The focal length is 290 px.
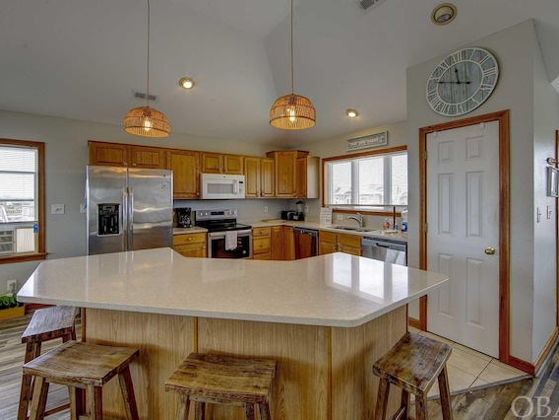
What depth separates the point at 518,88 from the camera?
2160 millimetres

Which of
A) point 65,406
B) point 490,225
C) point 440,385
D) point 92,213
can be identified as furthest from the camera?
point 92,213

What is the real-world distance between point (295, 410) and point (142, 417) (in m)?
0.85

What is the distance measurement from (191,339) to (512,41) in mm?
3018

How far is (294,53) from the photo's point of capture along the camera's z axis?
337 cm

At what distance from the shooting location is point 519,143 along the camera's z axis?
7.12 feet

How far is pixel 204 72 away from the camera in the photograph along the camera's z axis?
357cm

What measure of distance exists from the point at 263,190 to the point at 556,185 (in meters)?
3.83

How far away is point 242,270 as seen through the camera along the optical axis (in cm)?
183

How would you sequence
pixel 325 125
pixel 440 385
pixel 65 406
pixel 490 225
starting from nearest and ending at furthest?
pixel 440 385
pixel 65 406
pixel 490 225
pixel 325 125

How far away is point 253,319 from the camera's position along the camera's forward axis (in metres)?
1.16

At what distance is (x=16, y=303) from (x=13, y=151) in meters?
1.81

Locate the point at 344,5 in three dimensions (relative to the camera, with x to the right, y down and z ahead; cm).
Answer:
(60, -186, 262)

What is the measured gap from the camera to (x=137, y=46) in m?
3.10

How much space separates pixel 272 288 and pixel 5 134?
3994 millimetres

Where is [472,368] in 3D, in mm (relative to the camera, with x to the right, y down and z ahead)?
(1522, 1242, 2247)

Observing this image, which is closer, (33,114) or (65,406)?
(65,406)

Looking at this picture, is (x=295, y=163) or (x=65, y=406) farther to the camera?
(x=295, y=163)

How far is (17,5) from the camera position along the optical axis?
2.53 m

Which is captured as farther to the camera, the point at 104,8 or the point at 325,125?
the point at 325,125

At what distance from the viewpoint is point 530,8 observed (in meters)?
2.02

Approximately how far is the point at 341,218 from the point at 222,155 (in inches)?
87.4

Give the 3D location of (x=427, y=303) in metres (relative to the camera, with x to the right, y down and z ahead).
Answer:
(1.45, 0.91, 2.80)
